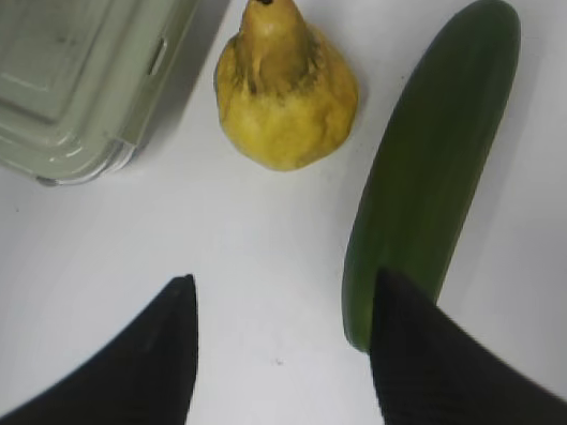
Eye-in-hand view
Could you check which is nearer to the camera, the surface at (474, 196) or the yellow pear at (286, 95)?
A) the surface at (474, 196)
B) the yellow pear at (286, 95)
B) the yellow pear at (286, 95)
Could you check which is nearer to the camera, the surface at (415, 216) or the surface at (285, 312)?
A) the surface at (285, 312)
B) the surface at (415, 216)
B) the surface at (415, 216)
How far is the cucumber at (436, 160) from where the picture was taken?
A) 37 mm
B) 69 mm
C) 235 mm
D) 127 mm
C) 235 mm
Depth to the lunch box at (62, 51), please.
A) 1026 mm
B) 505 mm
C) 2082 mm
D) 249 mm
D) 249 mm
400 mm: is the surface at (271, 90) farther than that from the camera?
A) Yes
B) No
B) No
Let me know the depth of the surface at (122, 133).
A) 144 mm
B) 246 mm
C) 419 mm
B) 246 mm
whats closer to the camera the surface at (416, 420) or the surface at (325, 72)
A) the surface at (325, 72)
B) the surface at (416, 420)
B) the surface at (416, 420)
